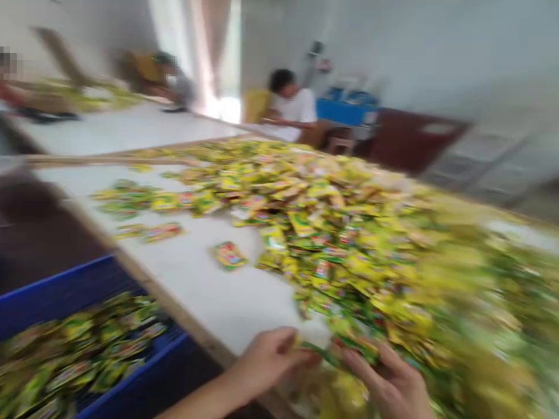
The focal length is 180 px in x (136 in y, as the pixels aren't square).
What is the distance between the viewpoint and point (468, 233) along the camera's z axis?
57.2 centimetres

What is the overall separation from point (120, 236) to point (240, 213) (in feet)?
1.111

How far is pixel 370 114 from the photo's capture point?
2661 mm

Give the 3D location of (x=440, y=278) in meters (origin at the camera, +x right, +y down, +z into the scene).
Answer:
(0.348, 0.199, 0.403)

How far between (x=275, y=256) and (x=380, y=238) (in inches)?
10.25

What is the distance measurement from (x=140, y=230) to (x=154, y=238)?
5.9 centimetres

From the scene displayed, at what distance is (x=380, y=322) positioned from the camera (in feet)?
1.243

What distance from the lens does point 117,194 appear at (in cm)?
60.6

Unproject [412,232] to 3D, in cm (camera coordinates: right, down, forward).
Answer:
(34.6, 8.1, 48.1)

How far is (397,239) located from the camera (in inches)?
17.74

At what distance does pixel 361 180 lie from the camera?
20.86 inches

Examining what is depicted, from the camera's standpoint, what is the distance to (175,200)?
1.908 ft

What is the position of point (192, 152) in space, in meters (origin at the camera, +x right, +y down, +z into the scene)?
(-0.457, -0.399, 0.957)

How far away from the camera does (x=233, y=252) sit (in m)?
0.488

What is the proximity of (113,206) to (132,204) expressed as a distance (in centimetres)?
4.9

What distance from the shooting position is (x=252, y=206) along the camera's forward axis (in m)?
0.554
